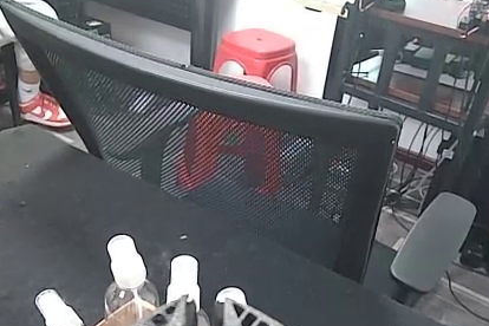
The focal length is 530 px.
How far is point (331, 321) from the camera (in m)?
0.485
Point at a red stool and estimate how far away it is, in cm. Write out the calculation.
Location: (262, 53)
Edge pixels: (220, 46), (297, 65)
Apparent size = √((297 - 220)² + (65 - 46)²) = 79 px
True size ≈ 28.4 cm
Distance = focal length · true size / apparent size = 530 · 28.4 / 79 = 190.5 cm
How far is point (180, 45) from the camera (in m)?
2.183
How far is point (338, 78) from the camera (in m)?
1.223
